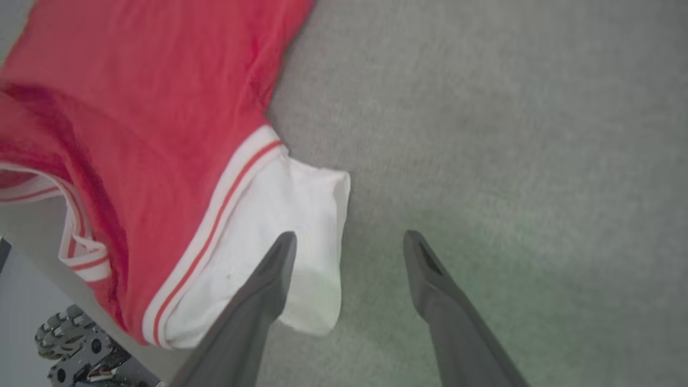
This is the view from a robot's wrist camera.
| the point at [583, 348]–the point at [85, 239] distance (millimetres) | 279 |
| the point at [361, 317] depth estimate (millimetres) | 142 |
| lens-to-point at [85, 239] distance (millimetres) | 161 |
